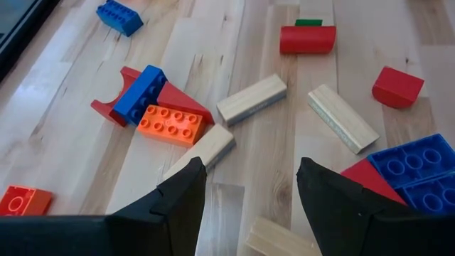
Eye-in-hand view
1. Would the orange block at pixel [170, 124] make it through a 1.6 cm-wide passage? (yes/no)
no
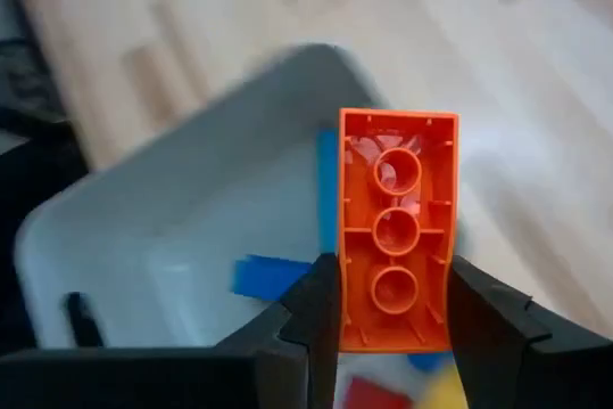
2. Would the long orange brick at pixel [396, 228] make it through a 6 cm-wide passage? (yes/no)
yes
